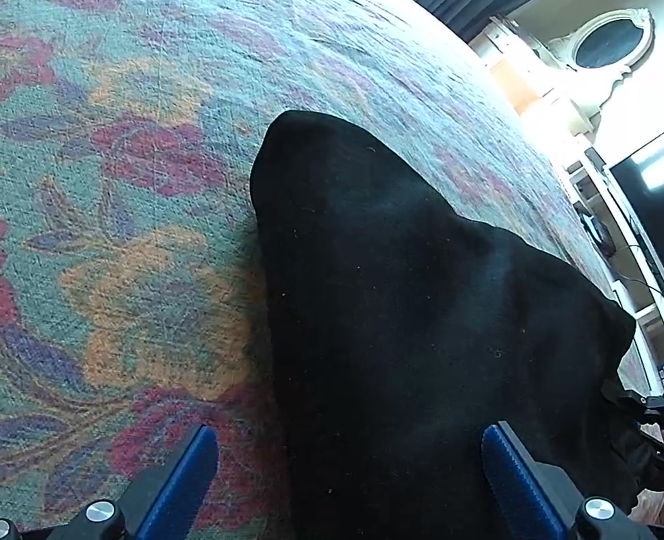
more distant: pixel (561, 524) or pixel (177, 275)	pixel (177, 275)
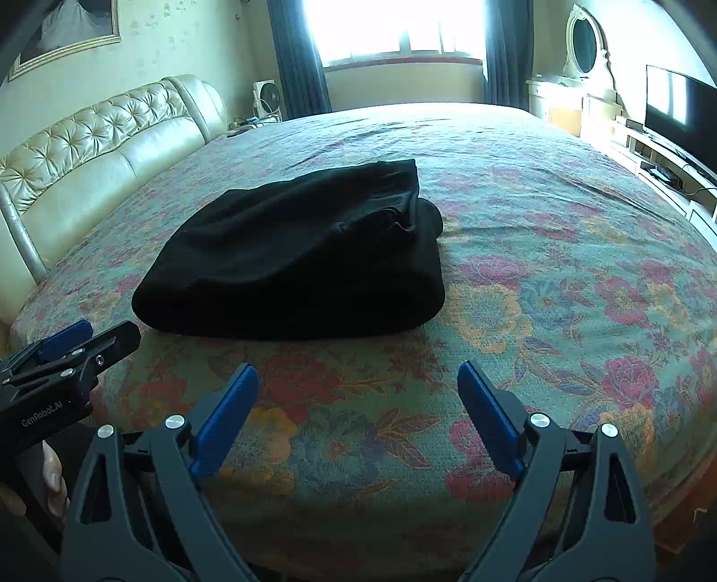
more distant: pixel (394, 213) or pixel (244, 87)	pixel (244, 87)
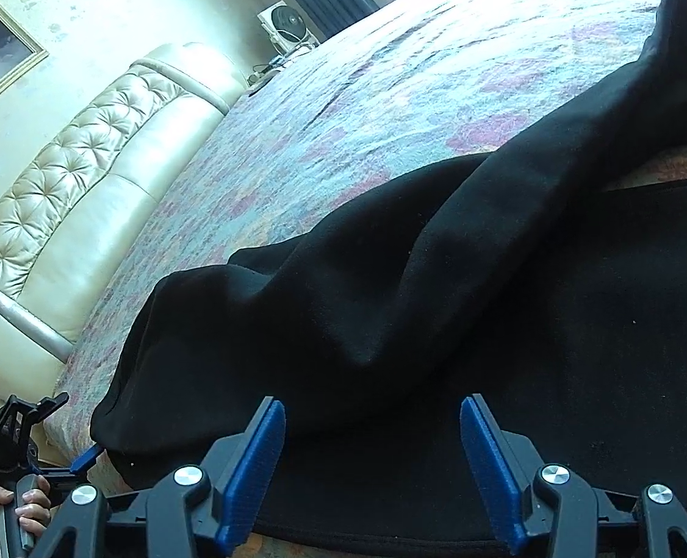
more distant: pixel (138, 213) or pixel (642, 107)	pixel (138, 213)
